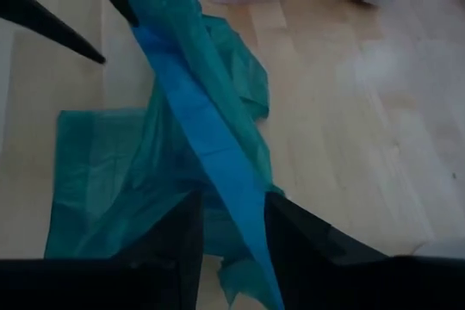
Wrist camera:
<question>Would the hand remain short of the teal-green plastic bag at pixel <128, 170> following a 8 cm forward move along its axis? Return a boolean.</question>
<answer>True</answer>
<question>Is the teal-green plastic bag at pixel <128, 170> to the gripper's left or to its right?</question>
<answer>Left.</answer>
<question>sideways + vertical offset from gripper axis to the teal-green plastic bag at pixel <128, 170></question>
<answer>Left 8.7 cm; down 4.9 cm.</answer>
